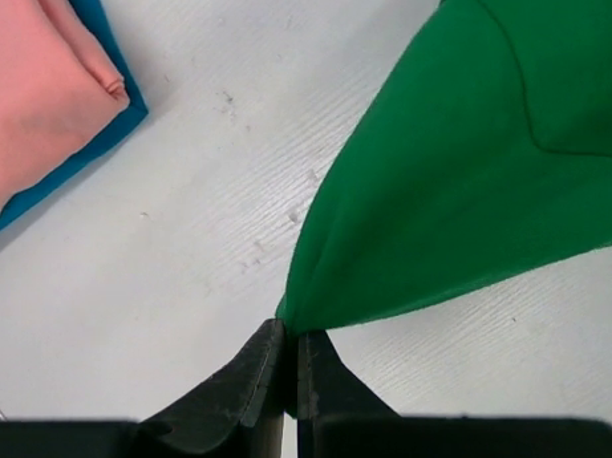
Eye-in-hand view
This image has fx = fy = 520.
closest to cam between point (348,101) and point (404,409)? point (404,409)
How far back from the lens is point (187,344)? Estimated at 14.1 inches.
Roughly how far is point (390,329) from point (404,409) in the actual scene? Roughly 10.2 inches in a straight line.
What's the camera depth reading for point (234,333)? Point (234,333) sits about 13.9 inches away.
